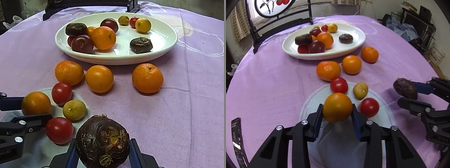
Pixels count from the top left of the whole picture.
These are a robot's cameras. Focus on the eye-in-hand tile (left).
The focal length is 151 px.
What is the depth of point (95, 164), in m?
0.100
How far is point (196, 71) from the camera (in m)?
0.223
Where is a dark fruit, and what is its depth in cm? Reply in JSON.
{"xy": [103, 143], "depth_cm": 10.1}
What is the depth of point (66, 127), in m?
0.153
